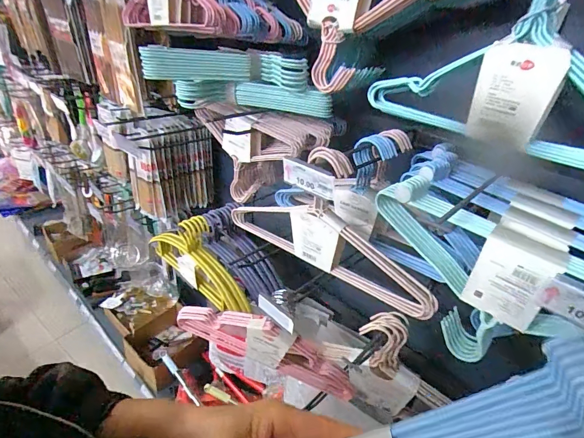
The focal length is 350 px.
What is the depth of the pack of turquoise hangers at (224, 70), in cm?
67.6
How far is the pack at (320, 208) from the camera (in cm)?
56.7
